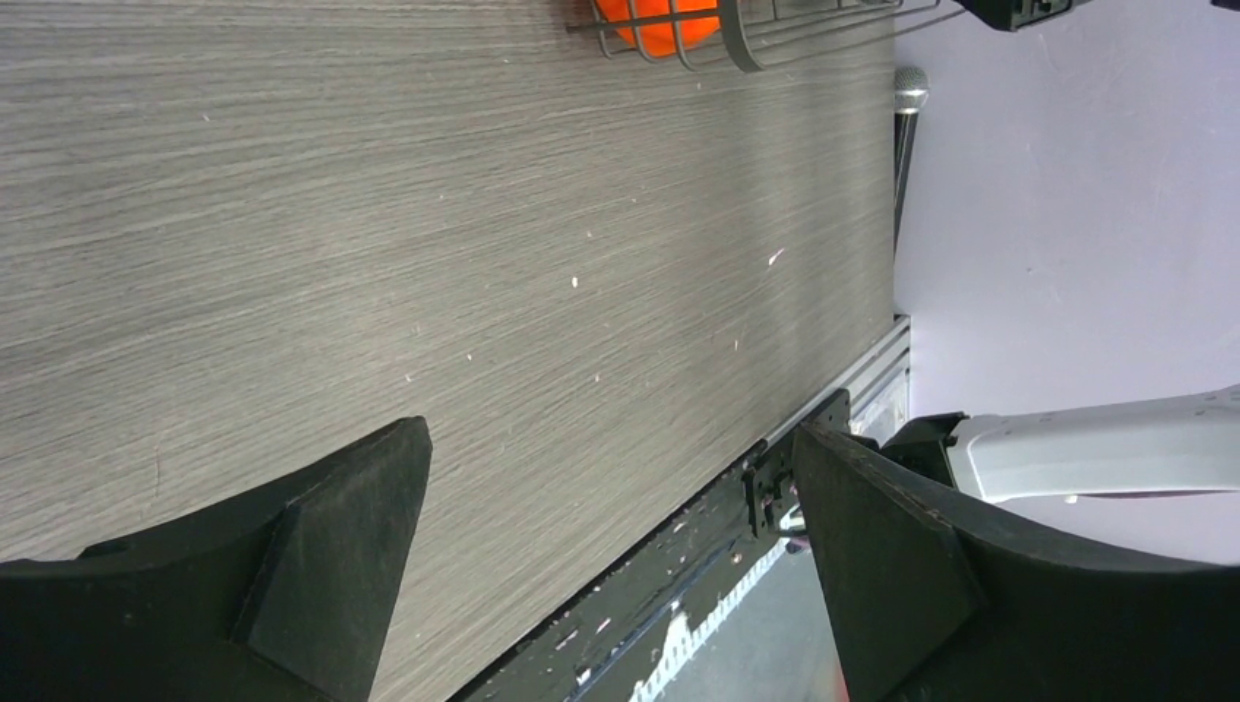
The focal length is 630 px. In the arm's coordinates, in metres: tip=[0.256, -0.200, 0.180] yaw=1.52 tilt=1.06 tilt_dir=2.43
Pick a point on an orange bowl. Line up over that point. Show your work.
Orange bowl: pixel (695, 28)
Spot straight below the gripper: (313, 367)
Gap right in the image ≈ 0.182 m
Gap up in the image ≈ 0.169 m
Image right, in the arm's axes = (cos(yaw), sin(yaw)) = (cos(1.52), sin(1.52)) = (0.051, 0.999)
Image up, in the arm's axes = (-sin(yaw), cos(yaw)) = (-0.999, 0.051)
Move = gap right * image right + gap up * image up = 0.182 * (0.051, 0.999) + 0.169 * (-0.999, 0.051) = (-0.160, 0.190) m
Target = tip + move = (0.256, -0.200) + (-0.160, 0.190) = (0.096, -0.010) m
Distance to move = sqrt((-0.160)^2 + 0.190^2) = 0.248 m
Lined up before moving (within 0.02 m)? 0.248 >= 0.02, so no
